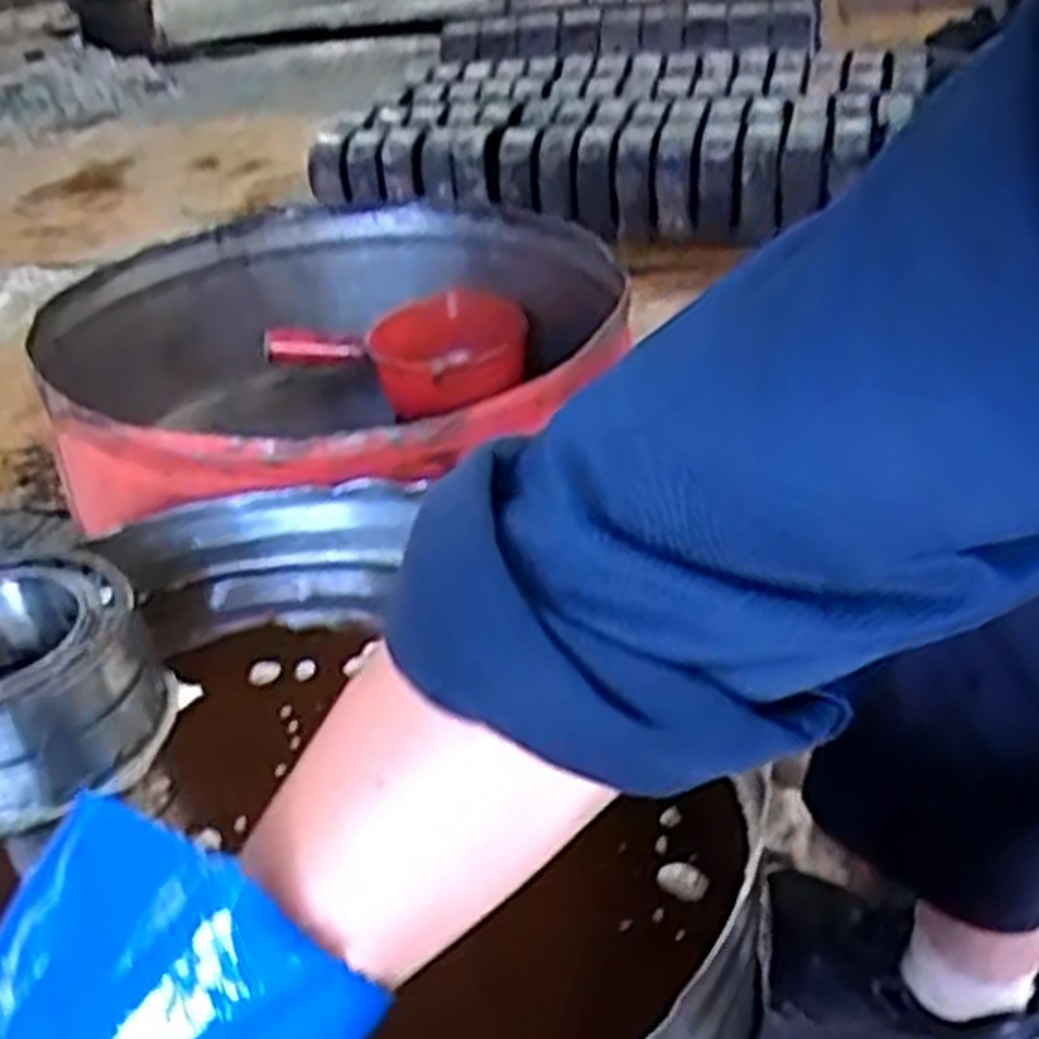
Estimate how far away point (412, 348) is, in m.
1.286
